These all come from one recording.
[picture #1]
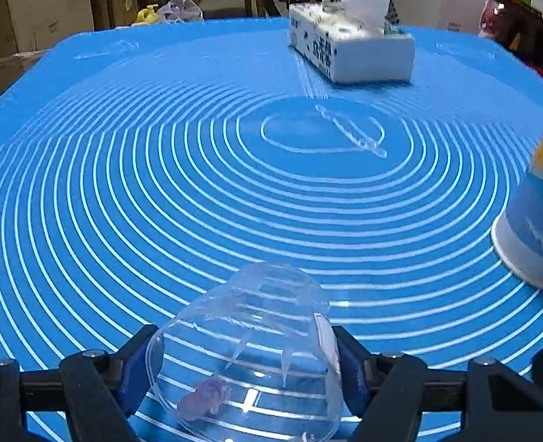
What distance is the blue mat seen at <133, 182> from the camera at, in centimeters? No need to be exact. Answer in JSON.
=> {"result_cm": 27}
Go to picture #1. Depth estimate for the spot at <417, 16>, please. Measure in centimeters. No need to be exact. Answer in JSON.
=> {"result_cm": 153}
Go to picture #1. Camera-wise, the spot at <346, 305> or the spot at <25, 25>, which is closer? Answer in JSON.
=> {"result": "spot at <346, 305>"}
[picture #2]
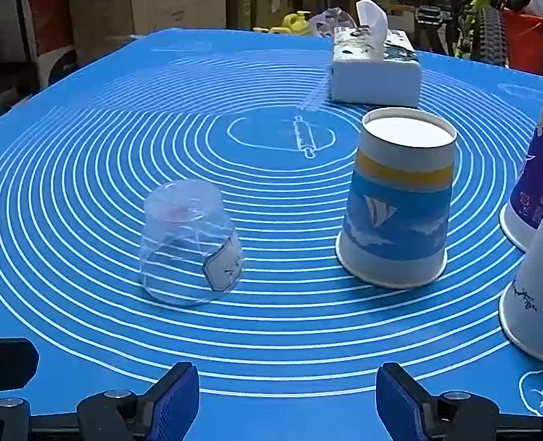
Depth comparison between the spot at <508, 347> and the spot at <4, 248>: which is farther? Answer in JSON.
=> {"result": "spot at <4, 248>"}
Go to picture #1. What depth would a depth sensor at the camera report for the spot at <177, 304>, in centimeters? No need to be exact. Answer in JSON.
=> {"result_cm": 20}
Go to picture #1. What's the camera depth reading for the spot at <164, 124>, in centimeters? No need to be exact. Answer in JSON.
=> {"result_cm": 33}
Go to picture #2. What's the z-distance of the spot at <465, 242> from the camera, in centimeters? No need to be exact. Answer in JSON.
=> {"result_cm": 31}
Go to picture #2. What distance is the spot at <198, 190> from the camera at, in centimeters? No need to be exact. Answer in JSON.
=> {"result_cm": 28}
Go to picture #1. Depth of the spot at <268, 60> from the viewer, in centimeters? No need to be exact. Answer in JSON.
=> {"result_cm": 44}
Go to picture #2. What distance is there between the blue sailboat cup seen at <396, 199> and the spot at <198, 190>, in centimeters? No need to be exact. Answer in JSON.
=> {"result_cm": 11}
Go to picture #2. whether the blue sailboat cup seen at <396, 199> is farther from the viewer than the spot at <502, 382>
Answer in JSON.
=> {"result": true}
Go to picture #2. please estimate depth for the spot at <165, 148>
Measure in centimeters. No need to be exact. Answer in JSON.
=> {"result_cm": 43}
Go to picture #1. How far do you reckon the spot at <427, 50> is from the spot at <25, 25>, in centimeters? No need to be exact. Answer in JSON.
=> {"result_cm": 88}
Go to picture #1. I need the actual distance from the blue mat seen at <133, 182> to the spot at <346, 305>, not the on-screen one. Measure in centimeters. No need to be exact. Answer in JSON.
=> {"result_cm": 16}
